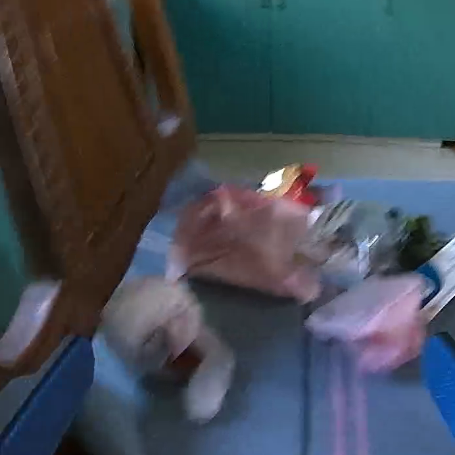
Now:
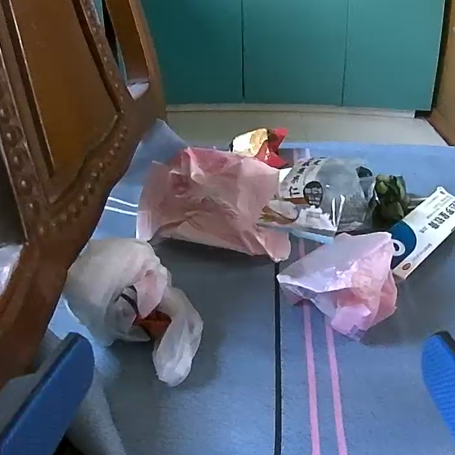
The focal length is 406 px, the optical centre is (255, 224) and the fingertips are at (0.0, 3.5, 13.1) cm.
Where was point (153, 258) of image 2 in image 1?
[185, 298]
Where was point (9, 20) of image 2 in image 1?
[39, 50]
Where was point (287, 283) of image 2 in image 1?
[316, 324]
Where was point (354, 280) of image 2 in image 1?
[382, 320]
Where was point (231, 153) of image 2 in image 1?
[262, 192]
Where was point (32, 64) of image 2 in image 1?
[65, 99]
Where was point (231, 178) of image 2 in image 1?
[261, 218]
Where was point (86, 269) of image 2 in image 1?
[121, 308]
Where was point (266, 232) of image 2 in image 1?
[296, 273]
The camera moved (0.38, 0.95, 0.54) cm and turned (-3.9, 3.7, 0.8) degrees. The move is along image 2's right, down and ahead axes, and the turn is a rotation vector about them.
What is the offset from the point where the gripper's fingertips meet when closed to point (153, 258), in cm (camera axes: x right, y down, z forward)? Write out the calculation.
Same point in image 1: (185, 298)
Lens distortion: small
Without the rotation = (185, 298) rotated by (3.9, -3.7, -0.8) degrees = (159, 272)
Parallax in y = 272 - 258 = 14 px
Pixels from centre = 272 - 224 = 48 px
Depth = (focal length × move down - pixels from centre × move ahead) / parallax = (406 × 0.95 - 48 × 0.54) / 14 = (385.7 - 25.92) / 14 = 359.78 / 14 = 25.7 cm
Right of the camera ≈ -6.6 cm
Down from the camera ≈ 2.2 cm
From the fingertips = (right, down, depth) - fingertips = (-6.6, 2.2, 25.7) - (0.0, 3.5, 13.1) = (-6.6, -1.3, 12.6) cm
Between the fingers? no
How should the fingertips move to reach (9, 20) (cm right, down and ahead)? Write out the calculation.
Same point in image 1: (39, 50)
Lens distortion: too large to triangulate
Depth ≈ 17.8 cm
Right of the camera ≈ -14.1 cm
Down from the camera ≈ -11.7 cm
From the fingertips = (right, down, depth) - fingertips = (-14.1, -11.7, 17.8) - (0.0, 3.5, 13.1) = (-14.1, -15.2, 4.7) cm
Between the fingers? no
